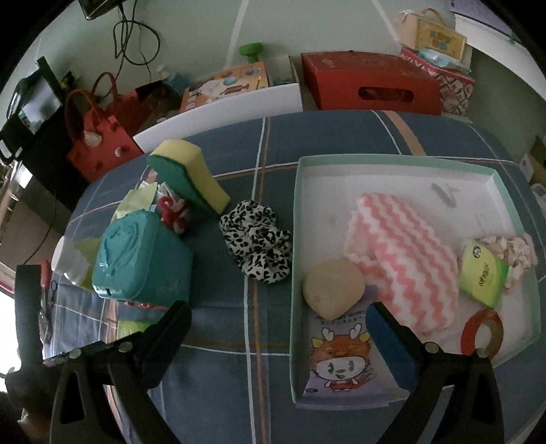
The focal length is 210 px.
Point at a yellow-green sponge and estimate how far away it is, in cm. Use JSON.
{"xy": [189, 172], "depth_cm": 17.5}
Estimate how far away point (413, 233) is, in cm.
15.6
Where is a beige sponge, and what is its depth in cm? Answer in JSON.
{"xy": [333, 289], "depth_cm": 15.2}
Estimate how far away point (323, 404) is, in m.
0.109
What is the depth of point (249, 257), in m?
0.187
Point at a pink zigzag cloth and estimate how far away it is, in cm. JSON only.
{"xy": [406, 253], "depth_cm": 13.9}
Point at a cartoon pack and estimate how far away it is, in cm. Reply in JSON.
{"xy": [338, 369], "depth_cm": 11.4}
